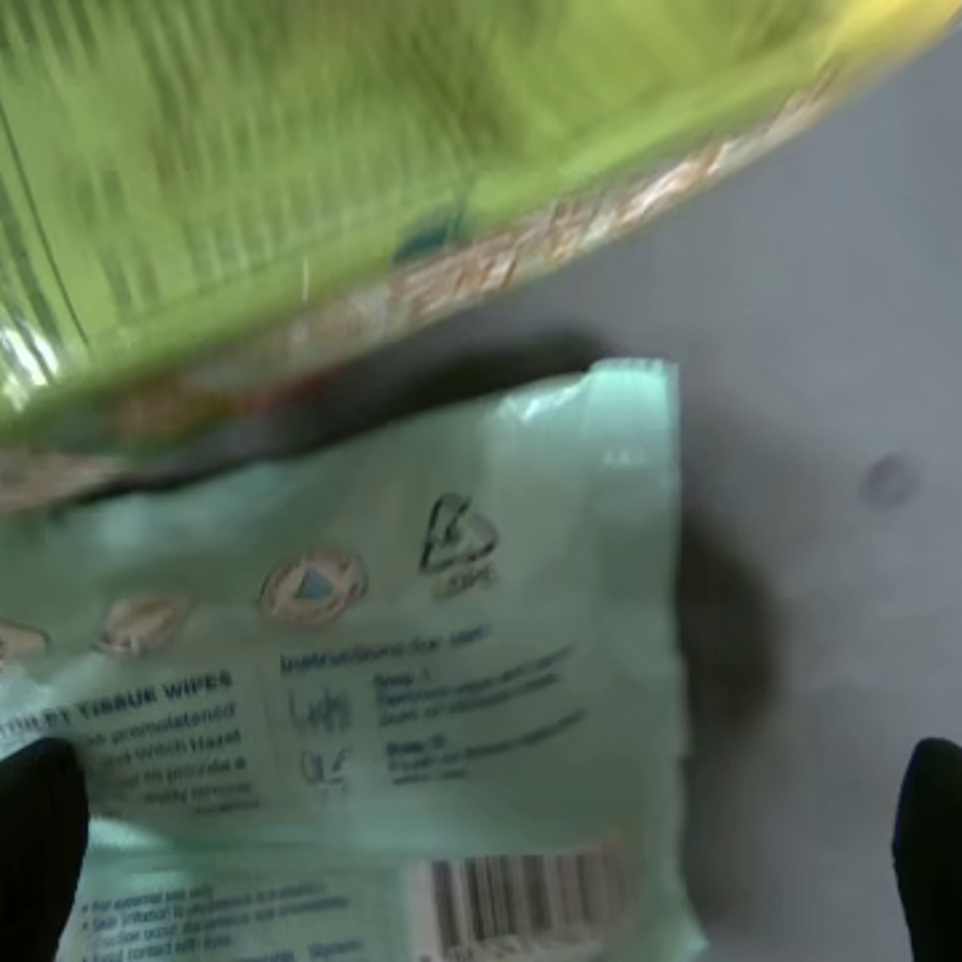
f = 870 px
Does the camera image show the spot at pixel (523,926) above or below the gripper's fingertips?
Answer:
below
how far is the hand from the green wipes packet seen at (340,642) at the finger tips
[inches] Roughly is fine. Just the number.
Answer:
1
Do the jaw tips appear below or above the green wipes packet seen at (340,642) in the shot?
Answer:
below
